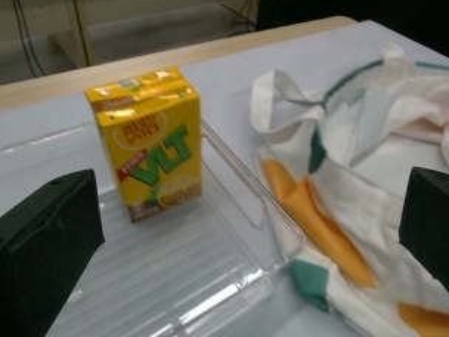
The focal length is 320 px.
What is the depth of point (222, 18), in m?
1.989
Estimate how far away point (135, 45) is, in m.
1.761
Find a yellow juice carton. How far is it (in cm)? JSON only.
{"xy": [149, 151], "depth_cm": 21.7}
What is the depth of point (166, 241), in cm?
25.9
